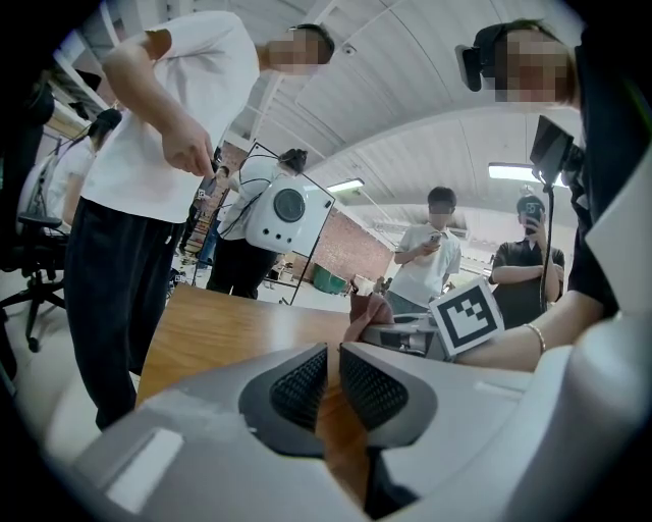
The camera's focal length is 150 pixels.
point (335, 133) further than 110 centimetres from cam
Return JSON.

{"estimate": true}

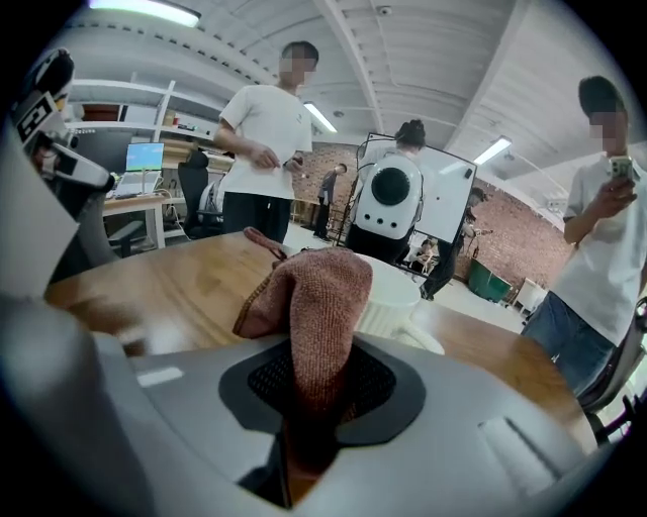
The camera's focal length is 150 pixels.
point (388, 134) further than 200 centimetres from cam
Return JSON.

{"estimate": true}

